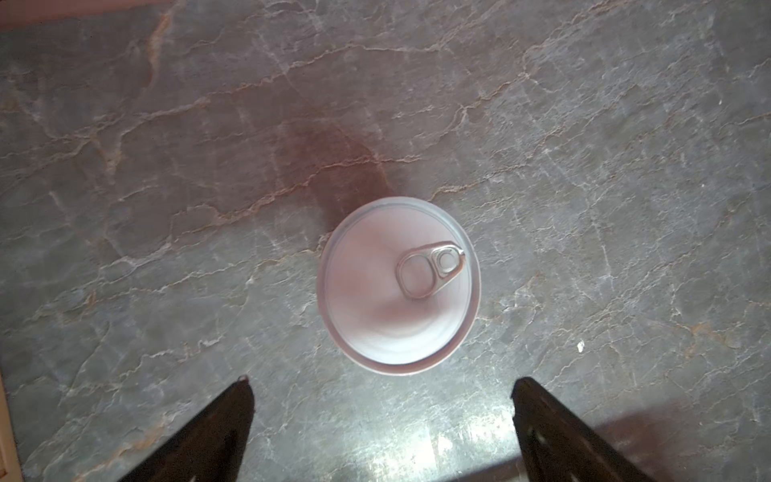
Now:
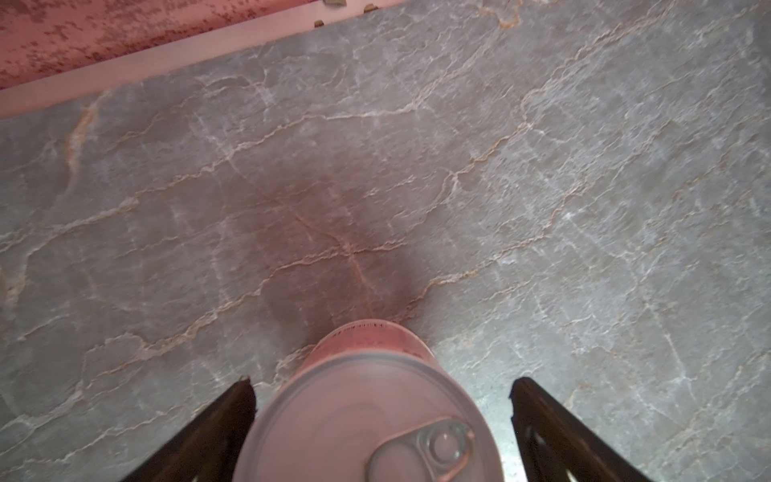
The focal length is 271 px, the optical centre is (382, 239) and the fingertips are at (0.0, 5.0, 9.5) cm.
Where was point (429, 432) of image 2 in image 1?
[438, 251]
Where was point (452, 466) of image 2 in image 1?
[450, 272]
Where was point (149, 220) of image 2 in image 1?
[220, 117]
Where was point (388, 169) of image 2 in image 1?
[412, 98]
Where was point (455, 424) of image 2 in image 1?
[454, 249]
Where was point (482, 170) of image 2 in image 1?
[485, 107]
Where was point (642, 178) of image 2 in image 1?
[606, 128]
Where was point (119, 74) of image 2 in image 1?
out of view
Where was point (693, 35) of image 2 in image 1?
[667, 14]
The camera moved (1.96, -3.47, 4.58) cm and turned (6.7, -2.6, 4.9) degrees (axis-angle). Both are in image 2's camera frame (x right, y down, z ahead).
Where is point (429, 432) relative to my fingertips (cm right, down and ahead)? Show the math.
Same point in image 1: (438, 251)
Lens distortion: small
Without the rotation = (438, 251) rotated by (-6.7, 2.6, -4.9) degrees = (454, 278)
Shift in y = 278 − 432 = -154 px
Pixels from centre = 278 − 239 = 39 px
Depth = (focal length × move down − pixels from centre × move ahead) / shift = (271 × (-3.47) − 39 × 4.58) / (-154) = (-940.37 − 178.62) / (-154) = -1118.99 / (-154) = 7.3 cm
Right of the camera ≈ 1.3 cm
Down from the camera ≈ 4.9 cm
From the fingertips = (right, down, depth) − fingertips = (1.3, 4.9, 7.3) − (0.0, 5.0, 9.5) = (1.3, -0.1, -2.2) cm
Would the fingertips close on that exact spot? maybe
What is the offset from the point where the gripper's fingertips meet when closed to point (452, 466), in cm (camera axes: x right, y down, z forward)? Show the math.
Same point in image 1: (450, 272)
Lens distortion: small
Without the rotation = (450, 272) rotated by (-6.7, 2.6, -4.9) degrees = (469, 299)
Shift in y = 299 − 466 = -167 px
Pixels from centre = 299 − 239 = 60 px
Depth = (focal length × move down − pixels from centre × move ahead) / shift = (271 × (-3.47) − 60 × 4.58) / (-167) = (-940.37 − 274.8) / (-167) = -1215.17 / (-167) = 7.3 cm
Right of the camera ≈ 1.9 cm
Down from the camera ≈ 5.8 cm
From the fingertips = (right, down, depth) − fingertips = (1.9, 5.8, 7.3) − (0.0, 5.0, 9.5) = (1.9, 0.8, -2.2) cm
Would the fingertips close on that exact spot? yes
